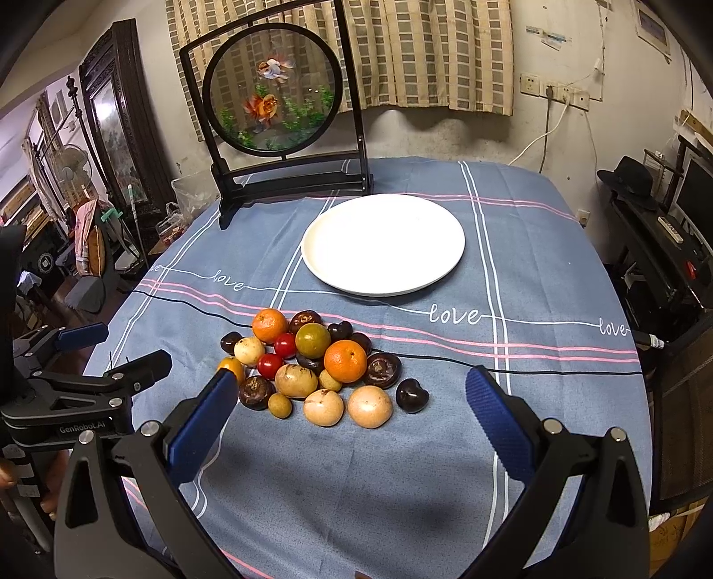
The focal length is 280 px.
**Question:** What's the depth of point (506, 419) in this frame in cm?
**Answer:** 7.3

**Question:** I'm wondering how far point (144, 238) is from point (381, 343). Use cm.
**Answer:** 185.3

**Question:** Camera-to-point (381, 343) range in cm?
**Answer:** 32.5

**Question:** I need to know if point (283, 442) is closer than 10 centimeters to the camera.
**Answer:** nope

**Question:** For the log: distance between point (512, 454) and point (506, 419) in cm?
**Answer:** 1.3

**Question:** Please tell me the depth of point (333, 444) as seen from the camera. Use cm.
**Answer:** 24.7

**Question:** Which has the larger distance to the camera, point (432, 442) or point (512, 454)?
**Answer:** point (432, 442)

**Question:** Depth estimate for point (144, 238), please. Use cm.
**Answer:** 141.9

